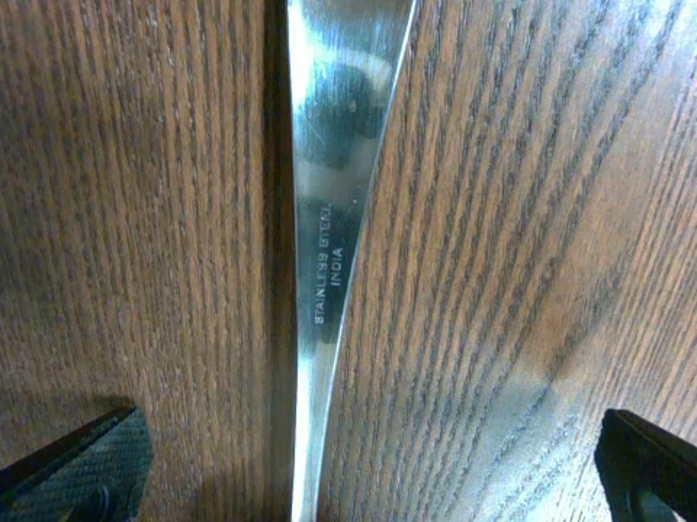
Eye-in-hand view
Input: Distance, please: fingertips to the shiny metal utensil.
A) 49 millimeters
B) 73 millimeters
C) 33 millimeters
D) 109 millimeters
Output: B) 73 millimeters
